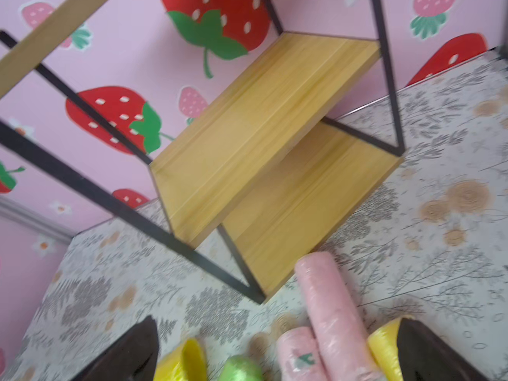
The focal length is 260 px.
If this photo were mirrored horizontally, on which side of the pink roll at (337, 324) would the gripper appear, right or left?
right
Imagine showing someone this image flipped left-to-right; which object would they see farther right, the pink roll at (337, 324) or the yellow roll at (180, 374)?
the yellow roll
